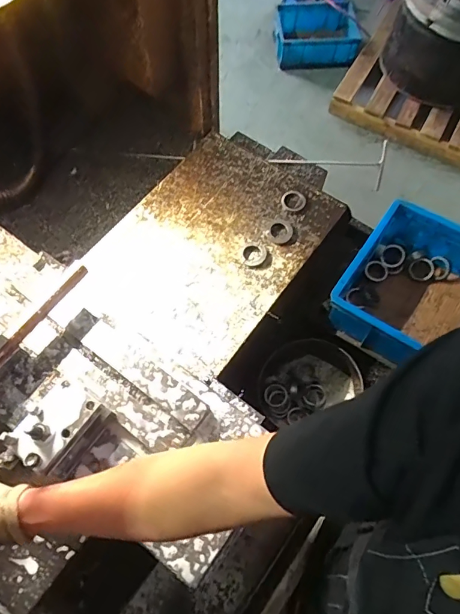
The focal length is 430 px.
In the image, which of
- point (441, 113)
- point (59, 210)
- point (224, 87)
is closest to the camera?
point (59, 210)

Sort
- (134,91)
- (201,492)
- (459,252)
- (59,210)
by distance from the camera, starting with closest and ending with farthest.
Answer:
(201,492) → (459,252) → (134,91) → (59,210)

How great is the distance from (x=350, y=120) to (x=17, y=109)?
1.39m

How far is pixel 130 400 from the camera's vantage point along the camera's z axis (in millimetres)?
568

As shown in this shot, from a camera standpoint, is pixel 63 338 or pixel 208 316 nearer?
pixel 63 338

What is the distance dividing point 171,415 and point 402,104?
5.227 feet

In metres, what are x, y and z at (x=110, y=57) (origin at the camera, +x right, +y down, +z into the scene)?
(-0.231, -0.484, 0.825)

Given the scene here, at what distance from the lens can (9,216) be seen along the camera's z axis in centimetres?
94.8

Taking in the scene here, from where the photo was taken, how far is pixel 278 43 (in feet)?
6.75

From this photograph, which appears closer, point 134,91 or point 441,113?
point 134,91

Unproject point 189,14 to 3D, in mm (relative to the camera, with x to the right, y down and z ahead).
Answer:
(-72, -520, 756)

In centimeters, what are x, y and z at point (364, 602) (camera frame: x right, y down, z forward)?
(12.2, 26.8, 38.5)

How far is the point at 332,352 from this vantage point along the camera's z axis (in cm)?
82.7

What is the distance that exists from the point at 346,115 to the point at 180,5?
48.14 inches

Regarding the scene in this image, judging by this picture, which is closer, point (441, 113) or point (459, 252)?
point (459, 252)

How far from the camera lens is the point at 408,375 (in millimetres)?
276

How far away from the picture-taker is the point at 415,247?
80.4 centimetres

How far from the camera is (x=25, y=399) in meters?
0.57

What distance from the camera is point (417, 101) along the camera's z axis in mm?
1585

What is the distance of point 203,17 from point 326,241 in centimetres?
48.6

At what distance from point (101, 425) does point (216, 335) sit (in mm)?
226

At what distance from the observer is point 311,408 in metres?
0.84

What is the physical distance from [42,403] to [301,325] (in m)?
0.50
